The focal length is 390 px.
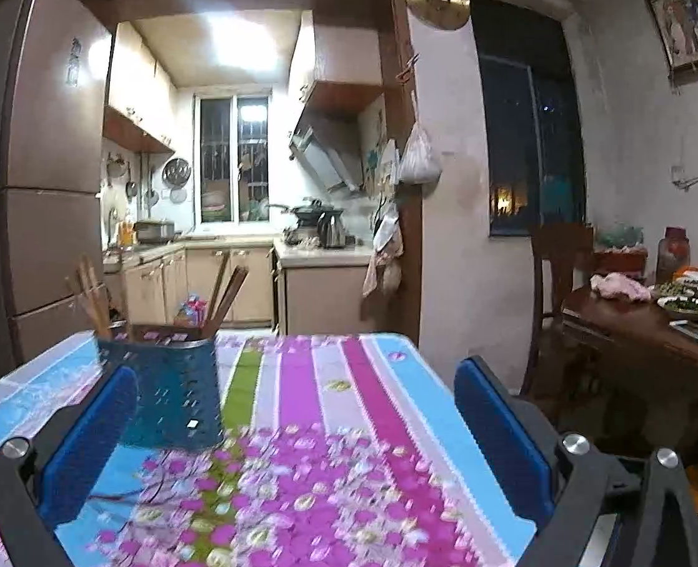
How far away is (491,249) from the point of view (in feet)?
5.65

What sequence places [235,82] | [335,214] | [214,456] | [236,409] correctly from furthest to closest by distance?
[235,82]
[335,214]
[236,409]
[214,456]

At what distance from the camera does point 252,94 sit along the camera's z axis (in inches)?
133.30

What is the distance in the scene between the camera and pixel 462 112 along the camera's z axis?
62.33 inches

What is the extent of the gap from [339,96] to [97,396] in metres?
2.14

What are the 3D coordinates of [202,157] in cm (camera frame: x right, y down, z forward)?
(-141.5, -123.0, 341.9)

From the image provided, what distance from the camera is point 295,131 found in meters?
2.77

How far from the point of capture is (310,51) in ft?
5.73

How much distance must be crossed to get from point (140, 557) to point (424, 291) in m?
1.54

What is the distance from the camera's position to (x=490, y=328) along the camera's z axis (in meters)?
1.79

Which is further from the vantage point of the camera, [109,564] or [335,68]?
[335,68]

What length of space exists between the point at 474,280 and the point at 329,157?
1.29m

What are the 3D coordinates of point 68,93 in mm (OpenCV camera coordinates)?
(-900, -618, 887)

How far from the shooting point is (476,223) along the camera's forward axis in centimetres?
168.1

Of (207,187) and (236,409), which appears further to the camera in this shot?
(207,187)

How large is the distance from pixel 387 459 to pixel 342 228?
192.6cm

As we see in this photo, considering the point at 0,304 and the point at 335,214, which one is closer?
the point at 0,304

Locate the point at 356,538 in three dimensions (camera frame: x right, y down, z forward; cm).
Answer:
(1.4, 22.7, 28.8)

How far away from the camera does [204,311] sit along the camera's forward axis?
299.0 centimetres

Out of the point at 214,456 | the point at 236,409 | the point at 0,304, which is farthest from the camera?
the point at 0,304

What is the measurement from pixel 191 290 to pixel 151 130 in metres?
1.39

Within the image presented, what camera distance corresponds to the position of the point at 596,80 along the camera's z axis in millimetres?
1755

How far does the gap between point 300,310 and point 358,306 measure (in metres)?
0.29
